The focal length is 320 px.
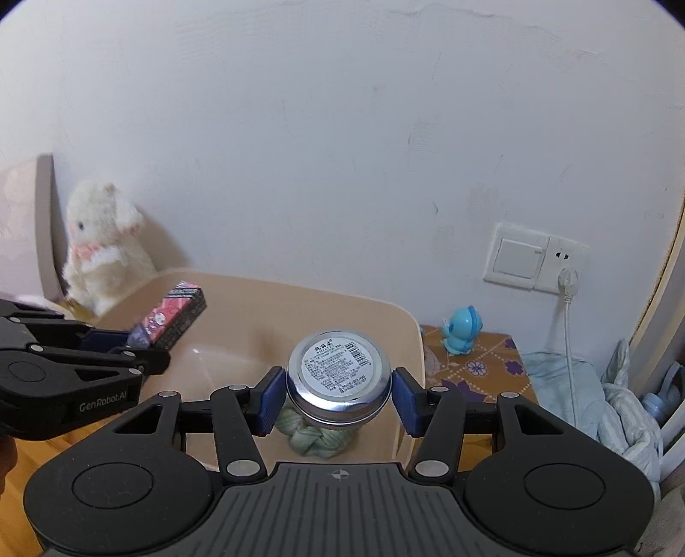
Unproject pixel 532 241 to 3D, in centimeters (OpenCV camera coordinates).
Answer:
(27.3, -8.6, 38.8)

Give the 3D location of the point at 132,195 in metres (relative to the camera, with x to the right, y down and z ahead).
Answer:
(-0.340, -0.176, 0.425)

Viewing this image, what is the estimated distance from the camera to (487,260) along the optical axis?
418 mm

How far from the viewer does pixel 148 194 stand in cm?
42.3

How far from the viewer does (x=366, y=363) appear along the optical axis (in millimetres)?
138

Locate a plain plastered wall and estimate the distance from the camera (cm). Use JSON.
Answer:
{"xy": [343, 150], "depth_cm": 36.8}

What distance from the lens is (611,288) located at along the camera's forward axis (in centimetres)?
40.4

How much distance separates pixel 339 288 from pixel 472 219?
0.702 ft

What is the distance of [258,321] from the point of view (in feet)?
1.16

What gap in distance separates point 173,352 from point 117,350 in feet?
0.78

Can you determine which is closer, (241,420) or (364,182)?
(241,420)

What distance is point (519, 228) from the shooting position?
1.260 feet

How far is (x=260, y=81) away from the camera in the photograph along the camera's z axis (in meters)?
0.33

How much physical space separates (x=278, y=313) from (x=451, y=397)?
0.884ft

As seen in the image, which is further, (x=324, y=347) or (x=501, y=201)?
(x=501, y=201)

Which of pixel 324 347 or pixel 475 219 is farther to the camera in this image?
pixel 475 219

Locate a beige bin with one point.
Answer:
(411, 343)

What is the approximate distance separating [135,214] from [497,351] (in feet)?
1.81

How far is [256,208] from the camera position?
1.386 feet
